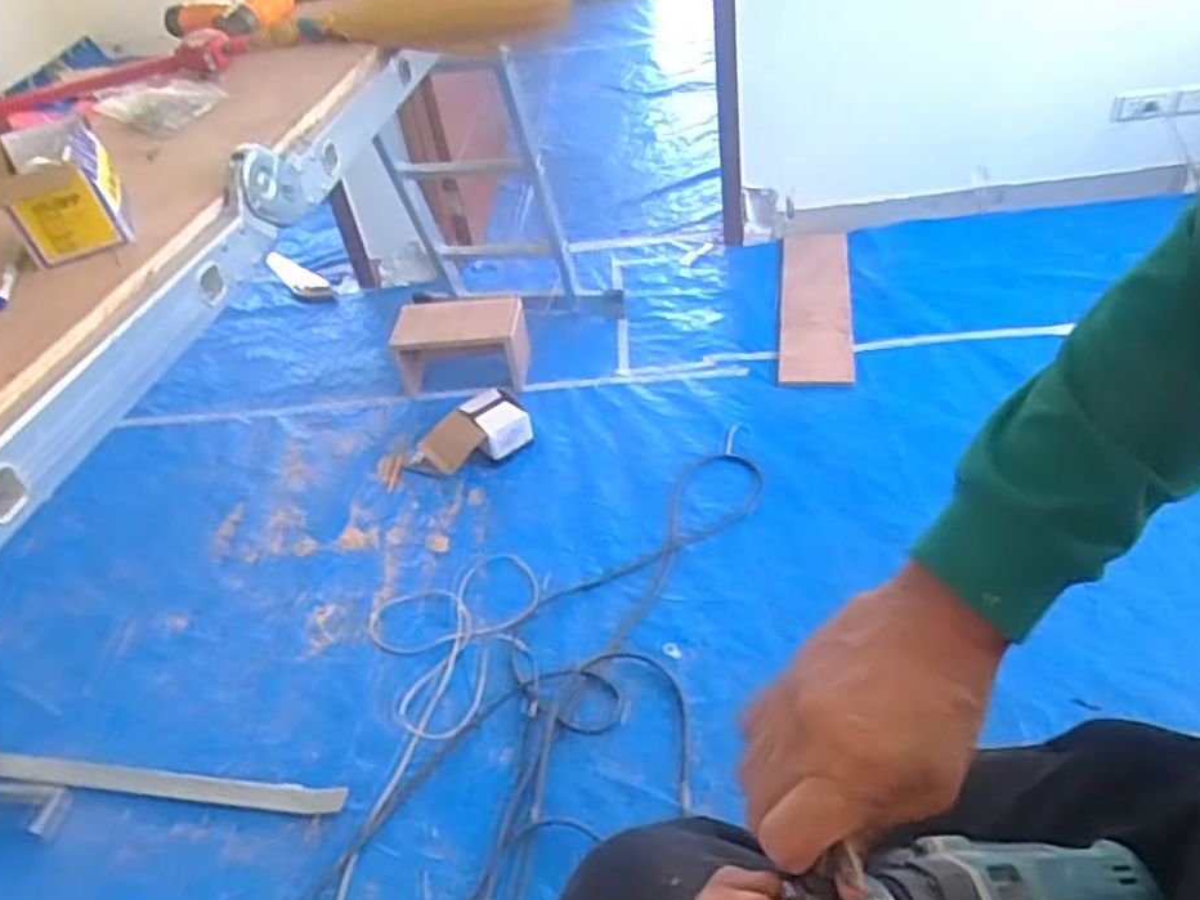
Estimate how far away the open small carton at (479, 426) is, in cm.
188.4
